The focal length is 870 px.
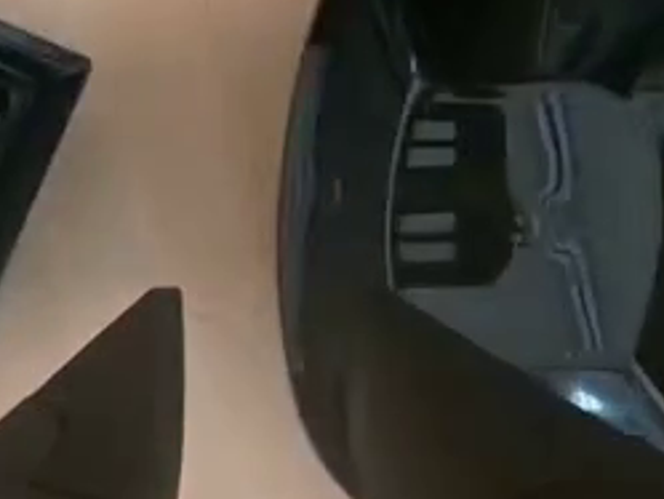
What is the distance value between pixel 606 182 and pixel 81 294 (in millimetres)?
80

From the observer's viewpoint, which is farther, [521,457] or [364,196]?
[364,196]

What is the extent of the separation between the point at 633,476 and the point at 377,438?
0.111ft

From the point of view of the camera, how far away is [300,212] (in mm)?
117

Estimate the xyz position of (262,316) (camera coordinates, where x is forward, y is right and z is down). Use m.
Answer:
(0.140, -0.011, 0.011)

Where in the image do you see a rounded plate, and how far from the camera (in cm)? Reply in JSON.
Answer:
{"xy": [585, 196], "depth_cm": 12.9}

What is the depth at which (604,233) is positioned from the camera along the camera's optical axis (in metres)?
0.131

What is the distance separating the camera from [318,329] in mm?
120

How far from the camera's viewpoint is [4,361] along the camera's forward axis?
0.438ft

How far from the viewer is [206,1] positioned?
0.125 meters

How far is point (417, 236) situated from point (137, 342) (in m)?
0.050

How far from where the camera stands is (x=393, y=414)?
0.091 metres

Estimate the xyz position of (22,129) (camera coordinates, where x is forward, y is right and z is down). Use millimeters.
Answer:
(116, -43, -17)

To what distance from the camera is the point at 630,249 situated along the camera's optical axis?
132 mm

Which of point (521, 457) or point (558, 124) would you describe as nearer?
point (521, 457)

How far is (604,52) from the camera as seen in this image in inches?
4.90

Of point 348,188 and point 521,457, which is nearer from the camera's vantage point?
point 521,457

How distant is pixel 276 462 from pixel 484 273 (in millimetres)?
49
